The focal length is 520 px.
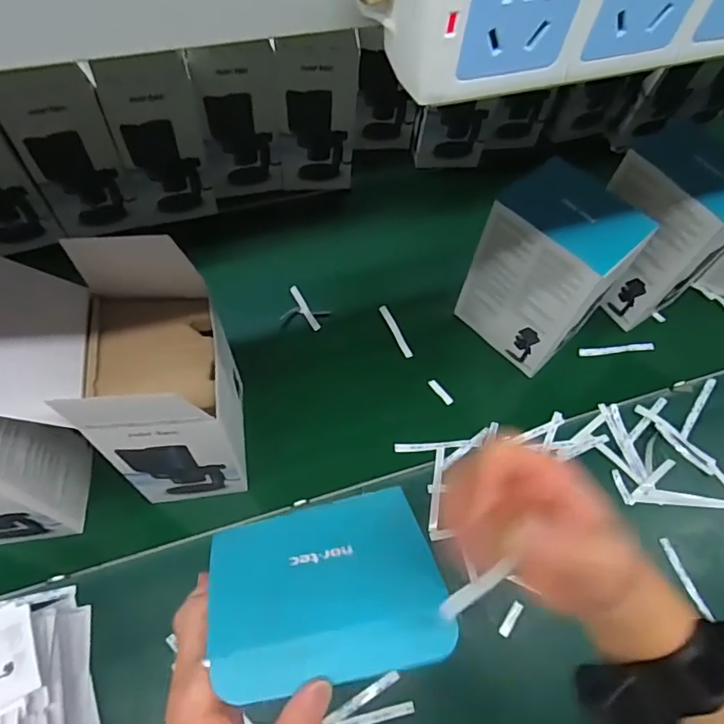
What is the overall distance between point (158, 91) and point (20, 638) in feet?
2.065

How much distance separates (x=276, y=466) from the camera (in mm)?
801

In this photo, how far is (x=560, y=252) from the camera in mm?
569

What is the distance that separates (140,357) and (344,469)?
0.407 m

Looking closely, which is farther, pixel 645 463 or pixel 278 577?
pixel 645 463

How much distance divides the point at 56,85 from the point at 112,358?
38.7 cm

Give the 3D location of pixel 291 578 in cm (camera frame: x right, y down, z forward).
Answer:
(-4.6, 14.1, 34.2)

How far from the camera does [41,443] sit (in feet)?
1.718

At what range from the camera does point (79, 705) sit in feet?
1.697

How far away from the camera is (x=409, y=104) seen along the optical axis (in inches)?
34.49

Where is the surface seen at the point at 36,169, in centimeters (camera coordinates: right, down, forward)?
(-43.3, -25.6, 69.7)

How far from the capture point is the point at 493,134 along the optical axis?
0.905 metres

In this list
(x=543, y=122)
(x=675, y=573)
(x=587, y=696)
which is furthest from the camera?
(x=543, y=122)

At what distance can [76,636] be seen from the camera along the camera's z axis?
543mm

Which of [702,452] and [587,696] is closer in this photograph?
[587,696]

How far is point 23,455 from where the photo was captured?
1.618 feet

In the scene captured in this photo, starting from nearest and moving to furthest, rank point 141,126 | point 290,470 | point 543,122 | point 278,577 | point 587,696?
point 587,696, point 278,577, point 141,126, point 290,470, point 543,122

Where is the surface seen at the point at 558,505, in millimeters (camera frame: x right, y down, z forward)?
(101, 74, 269)

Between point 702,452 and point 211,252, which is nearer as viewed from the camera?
point 702,452

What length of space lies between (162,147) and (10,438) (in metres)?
0.445

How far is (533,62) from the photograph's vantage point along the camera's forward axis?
0.158 metres

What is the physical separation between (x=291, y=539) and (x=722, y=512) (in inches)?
23.00

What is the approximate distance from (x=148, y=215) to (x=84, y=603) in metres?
0.549
